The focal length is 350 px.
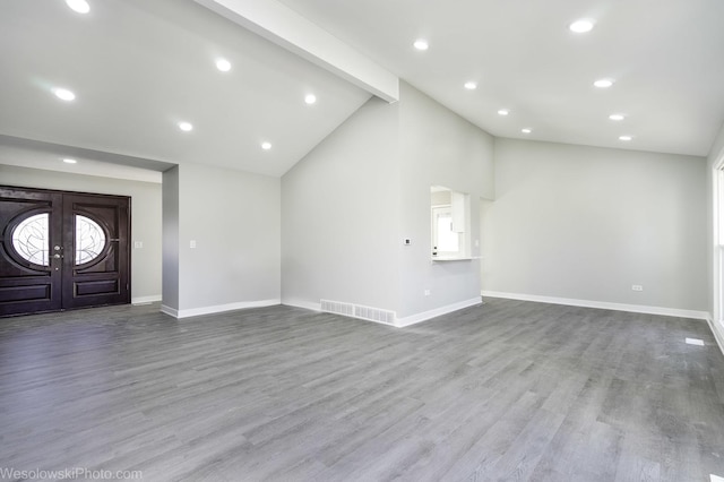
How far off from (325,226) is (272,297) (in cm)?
196

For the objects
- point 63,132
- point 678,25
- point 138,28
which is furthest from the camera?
point 63,132

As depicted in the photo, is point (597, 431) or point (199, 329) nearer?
point (597, 431)

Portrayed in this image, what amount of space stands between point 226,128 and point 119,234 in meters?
3.79

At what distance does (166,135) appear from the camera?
199 inches

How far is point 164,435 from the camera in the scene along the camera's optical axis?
86.1 inches

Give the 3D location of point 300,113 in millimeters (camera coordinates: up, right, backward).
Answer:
(1936, -938, -5344)

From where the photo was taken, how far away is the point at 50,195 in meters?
6.34

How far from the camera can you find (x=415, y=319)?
5.25 metres

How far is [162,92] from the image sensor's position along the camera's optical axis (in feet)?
13.9

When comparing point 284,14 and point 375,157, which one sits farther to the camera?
point 375,157

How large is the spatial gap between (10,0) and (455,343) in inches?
208

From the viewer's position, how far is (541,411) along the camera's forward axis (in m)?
2.51

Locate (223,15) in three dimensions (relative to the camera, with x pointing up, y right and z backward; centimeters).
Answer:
(200, -123, -312)

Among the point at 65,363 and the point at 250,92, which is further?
the point at 250,92

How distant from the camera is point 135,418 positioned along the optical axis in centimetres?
240

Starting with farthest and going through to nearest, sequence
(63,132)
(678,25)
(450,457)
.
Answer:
(63,132), (678,25), (450,457)

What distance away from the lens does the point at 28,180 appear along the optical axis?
6168 millimetres

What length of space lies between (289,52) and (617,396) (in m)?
4.69

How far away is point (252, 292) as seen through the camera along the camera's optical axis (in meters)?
6.65

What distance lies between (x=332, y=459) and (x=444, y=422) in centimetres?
82

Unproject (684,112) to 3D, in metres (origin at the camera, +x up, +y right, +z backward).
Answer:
(1.40, 3.53, -3.84)

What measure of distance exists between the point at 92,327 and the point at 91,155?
2.54 m
